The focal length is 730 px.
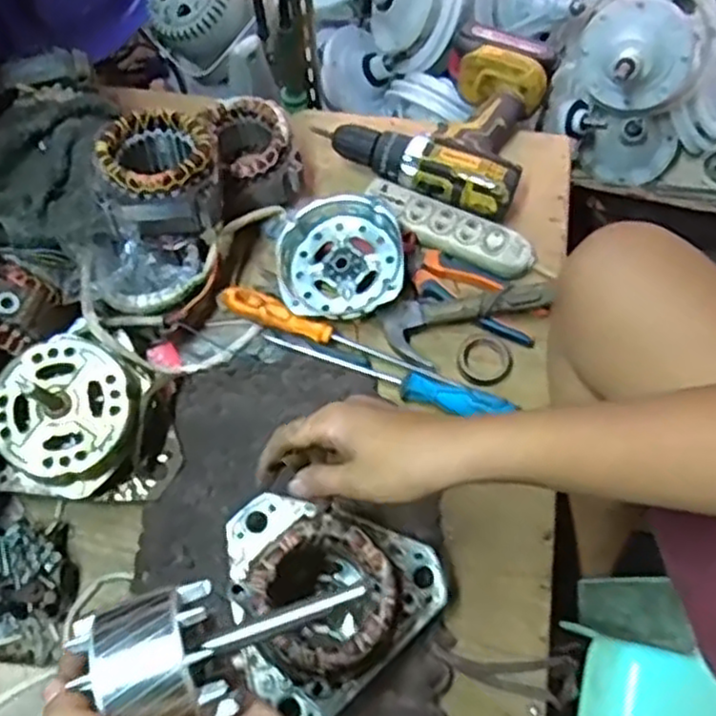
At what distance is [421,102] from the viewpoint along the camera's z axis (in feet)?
2.859

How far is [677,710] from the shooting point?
508mm

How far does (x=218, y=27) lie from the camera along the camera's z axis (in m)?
0.823

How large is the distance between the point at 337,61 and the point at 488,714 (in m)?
0.719

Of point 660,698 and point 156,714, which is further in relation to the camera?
point 660,698

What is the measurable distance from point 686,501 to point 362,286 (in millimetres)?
384

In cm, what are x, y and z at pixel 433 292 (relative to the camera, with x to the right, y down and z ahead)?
(7.4, -6.5, 71.6)

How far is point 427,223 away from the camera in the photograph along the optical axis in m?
0.724

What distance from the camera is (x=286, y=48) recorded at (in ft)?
2.636

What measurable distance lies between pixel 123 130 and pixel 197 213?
0.110 meters

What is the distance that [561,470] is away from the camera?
0.409 m

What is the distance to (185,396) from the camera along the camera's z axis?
0.642 metres

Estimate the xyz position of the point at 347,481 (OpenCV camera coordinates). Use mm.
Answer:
(-6, 74, 441)

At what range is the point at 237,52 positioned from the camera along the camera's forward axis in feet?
2.711

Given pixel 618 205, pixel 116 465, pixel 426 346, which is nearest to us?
pixel 116 465

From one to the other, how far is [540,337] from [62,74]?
1.766 ft

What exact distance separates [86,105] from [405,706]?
611mm

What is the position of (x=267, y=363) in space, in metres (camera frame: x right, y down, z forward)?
(-0.086, 0.005, 0.683)

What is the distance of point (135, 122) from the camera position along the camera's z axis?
2.130 ft

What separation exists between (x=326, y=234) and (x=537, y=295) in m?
0.213

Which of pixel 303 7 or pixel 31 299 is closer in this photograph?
pixel 31 299

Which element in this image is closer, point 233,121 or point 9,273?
point 9,273

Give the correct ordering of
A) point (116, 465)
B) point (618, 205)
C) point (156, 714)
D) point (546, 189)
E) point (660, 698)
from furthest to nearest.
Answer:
point (618, 205) > point (546, 189) > point (116, 465) > point (660, 698) > point (156, 714)
